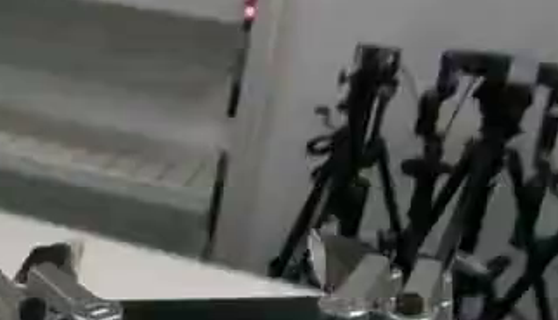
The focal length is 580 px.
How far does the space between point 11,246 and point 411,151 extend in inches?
44.61

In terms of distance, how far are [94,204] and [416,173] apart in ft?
2.627

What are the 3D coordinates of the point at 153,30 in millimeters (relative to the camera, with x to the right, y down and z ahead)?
(-315, -325, 1396)

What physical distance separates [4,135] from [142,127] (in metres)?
0.356

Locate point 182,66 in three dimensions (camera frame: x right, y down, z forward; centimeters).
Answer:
(-24.2, -23.3, 140.9)

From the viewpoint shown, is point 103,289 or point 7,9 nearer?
point 103,289

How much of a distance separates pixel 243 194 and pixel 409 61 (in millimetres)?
564

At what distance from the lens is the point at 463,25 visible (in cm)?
156.6

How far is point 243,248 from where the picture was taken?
1594 millimetres

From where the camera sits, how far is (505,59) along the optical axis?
1182 millimetres

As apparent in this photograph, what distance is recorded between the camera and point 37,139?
122.5 cm

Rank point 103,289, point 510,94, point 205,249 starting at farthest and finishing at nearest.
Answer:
point 510,94 > point 205,249 > point 103,289

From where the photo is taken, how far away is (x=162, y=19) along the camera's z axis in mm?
1392

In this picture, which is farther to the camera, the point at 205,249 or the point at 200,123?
the point at 200,123

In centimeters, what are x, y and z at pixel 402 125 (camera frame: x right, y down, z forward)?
(31.4, -9.2, 155.5)

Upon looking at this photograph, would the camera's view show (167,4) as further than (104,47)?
No

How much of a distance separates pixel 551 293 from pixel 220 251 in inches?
31.91

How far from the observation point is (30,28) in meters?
1.410

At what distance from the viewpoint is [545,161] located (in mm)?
1309

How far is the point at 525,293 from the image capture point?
1491 mm

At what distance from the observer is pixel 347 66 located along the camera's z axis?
155.5 cm

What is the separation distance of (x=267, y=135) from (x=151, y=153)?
371 millimetres

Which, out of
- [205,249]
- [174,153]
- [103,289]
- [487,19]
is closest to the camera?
[103,289]
